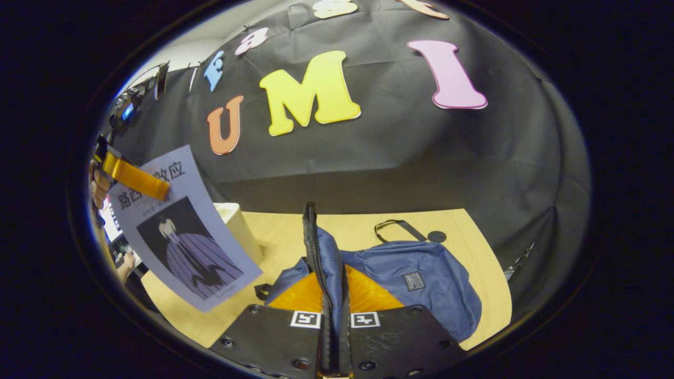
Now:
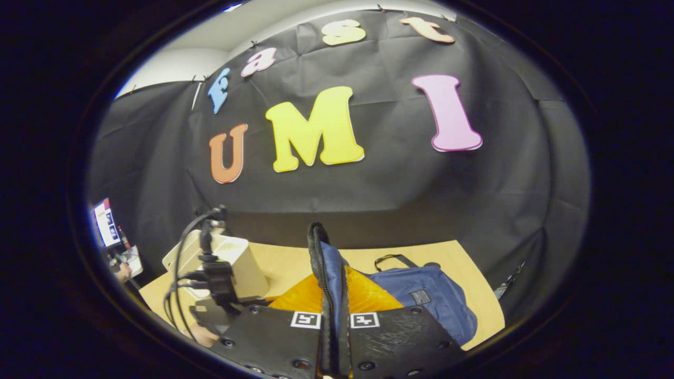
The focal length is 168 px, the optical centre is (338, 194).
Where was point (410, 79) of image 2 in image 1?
[406, 42]
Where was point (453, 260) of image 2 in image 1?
[461, 230]
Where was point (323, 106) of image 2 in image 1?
[316, 69]
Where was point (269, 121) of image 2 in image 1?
[263, 89]
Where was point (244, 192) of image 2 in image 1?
[241, 161]
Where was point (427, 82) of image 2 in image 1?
[424, 46]
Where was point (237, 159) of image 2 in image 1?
[234, 129]
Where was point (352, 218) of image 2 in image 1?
[350, 179]
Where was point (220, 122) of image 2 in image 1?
[217, 98]
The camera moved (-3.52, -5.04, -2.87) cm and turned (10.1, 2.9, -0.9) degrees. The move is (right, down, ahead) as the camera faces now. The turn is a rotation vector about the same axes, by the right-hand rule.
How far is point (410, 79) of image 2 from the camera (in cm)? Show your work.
Match in image 1: (406, 42)
Lens distortion: too large to triangulate
Estimated depth ≈ 38.2 cm
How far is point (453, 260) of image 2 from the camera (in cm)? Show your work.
Match in image 1: (461, 230)
Lens distortion: too large to triangulate
Estimated depth ≈ 40.5 cm
